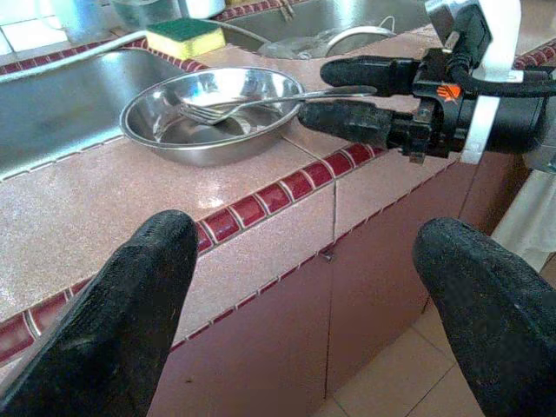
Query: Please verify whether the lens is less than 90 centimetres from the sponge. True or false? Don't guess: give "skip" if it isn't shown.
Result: True.
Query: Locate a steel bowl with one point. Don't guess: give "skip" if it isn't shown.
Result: 208,153
